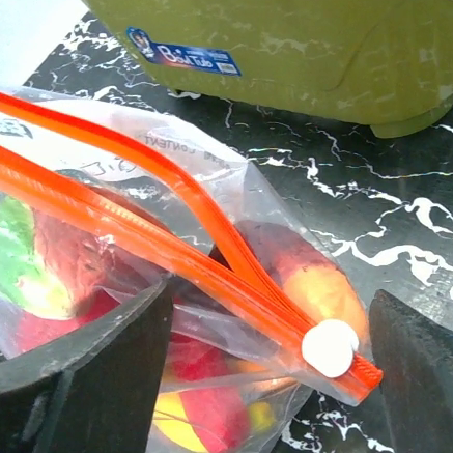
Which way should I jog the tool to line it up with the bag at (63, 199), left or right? left
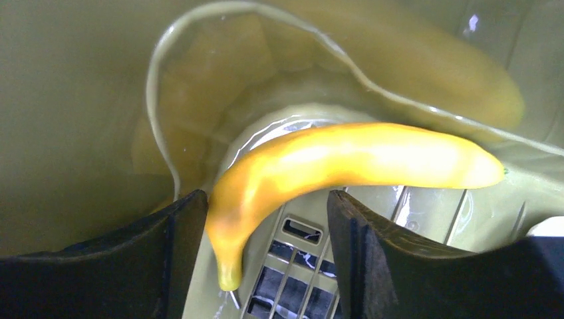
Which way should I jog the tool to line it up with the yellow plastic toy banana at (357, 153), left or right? right
